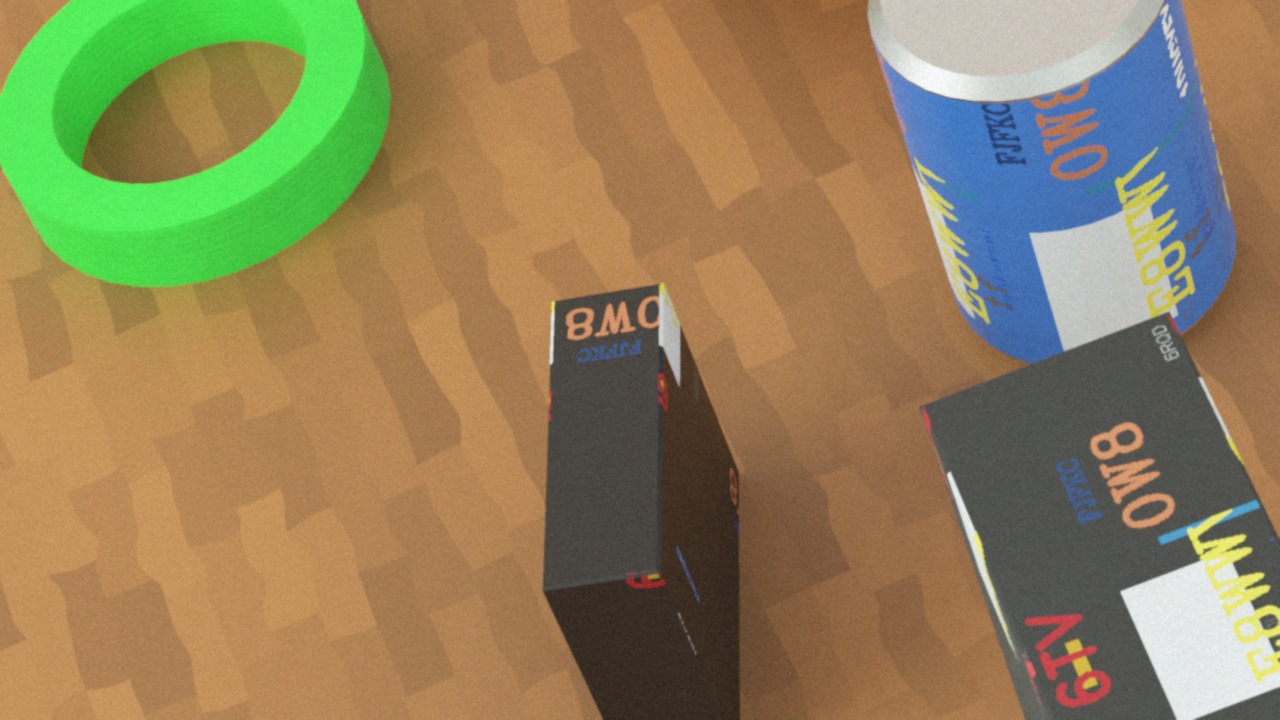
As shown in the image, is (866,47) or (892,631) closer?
(892,631)

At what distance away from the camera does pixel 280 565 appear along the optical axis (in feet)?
3.627

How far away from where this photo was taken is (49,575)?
1.124 m

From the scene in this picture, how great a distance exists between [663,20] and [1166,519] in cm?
44.1

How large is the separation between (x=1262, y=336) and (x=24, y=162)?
1.167 feet

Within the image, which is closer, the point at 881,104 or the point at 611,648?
the point at 611,648

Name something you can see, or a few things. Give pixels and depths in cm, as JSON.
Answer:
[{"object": "can", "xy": [1060, 163], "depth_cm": 101.3}, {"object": "box", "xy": [640, 513], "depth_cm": 98.3}]

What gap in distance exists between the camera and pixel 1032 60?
99.6cm

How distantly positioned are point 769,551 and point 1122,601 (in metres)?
0.297

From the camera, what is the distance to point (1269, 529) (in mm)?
776

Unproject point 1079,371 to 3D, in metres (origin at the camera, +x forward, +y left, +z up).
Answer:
(0.811, -0.084, -0.002)

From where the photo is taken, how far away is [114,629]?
3.630 feet

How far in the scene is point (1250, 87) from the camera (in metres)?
1.123

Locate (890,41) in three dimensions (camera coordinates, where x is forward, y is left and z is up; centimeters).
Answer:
(101.4, -6.0, 7.6)

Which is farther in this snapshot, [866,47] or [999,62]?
[866,47]

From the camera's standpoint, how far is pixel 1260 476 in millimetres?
1041

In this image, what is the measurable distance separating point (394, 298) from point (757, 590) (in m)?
0.155

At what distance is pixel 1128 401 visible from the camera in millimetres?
804
